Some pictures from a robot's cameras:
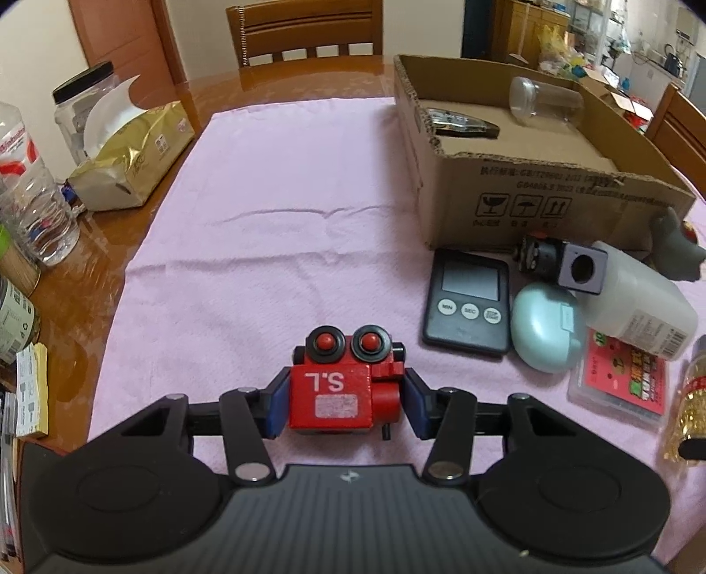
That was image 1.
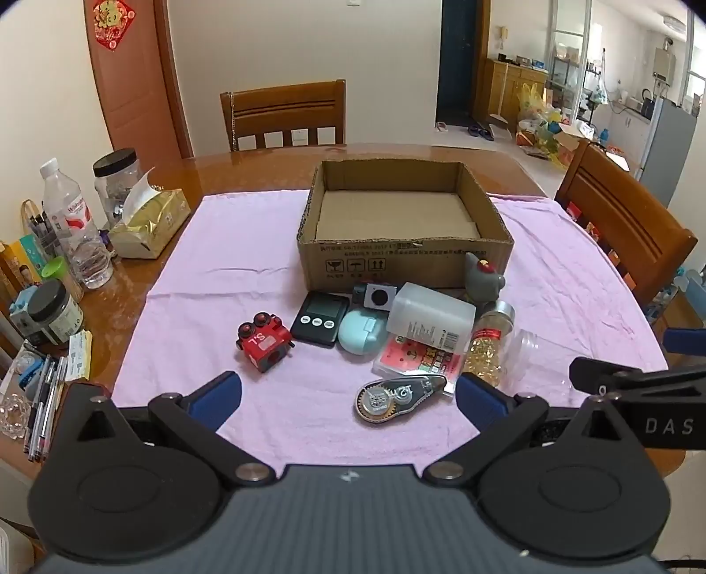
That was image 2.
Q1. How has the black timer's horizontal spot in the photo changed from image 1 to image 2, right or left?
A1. left

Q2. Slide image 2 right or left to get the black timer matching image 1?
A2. right

